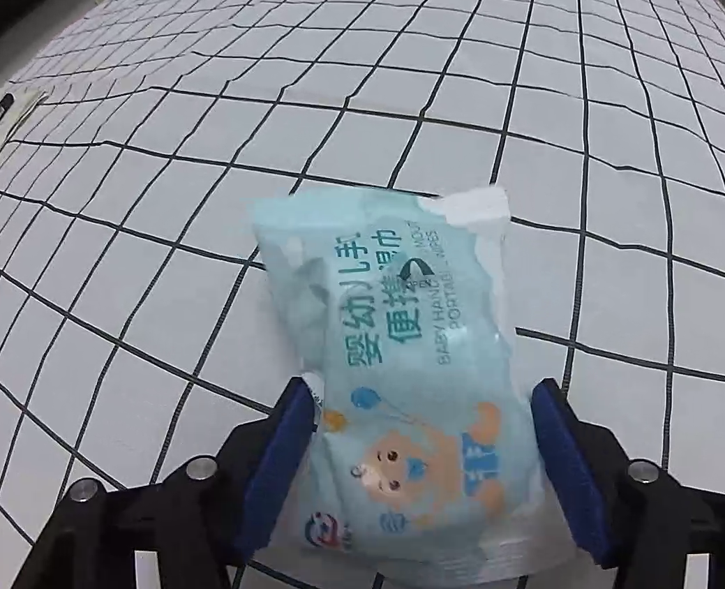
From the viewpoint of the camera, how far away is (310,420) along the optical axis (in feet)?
0.347

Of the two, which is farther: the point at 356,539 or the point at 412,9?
the point at 412,9

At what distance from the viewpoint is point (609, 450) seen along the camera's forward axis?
0.075 meters

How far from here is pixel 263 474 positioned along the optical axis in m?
0.080

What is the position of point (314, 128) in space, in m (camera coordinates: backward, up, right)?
(-0.191, 0.077, -0.024)

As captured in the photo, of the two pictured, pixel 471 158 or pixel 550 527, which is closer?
pixel 550 527

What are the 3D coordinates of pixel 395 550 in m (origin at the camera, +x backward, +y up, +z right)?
(-0.093, -0.064, 0.006)

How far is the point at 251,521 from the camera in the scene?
0.071m

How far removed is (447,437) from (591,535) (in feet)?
0.135

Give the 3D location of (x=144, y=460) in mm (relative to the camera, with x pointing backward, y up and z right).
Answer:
(-122, -55, -75)

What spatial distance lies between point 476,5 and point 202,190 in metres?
0.234

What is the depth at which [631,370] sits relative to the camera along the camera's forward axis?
11.7 centimetres

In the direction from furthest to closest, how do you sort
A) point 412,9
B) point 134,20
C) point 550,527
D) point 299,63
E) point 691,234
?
point 134,20
point 412,9
point 299,63
point 691,234
point 550,527

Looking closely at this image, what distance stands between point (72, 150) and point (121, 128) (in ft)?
0.133

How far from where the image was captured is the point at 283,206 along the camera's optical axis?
0.425 feet

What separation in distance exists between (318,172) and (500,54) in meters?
0.137

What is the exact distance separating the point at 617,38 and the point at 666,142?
0.122m

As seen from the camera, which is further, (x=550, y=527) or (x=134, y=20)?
(x=134, y=20)

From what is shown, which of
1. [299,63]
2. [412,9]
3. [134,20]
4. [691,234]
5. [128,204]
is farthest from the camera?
[134,20]

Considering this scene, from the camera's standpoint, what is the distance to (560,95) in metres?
0.189

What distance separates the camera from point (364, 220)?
4.67 inches

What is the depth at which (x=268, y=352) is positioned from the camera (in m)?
0.137

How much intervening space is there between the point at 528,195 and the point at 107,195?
0.202 meters
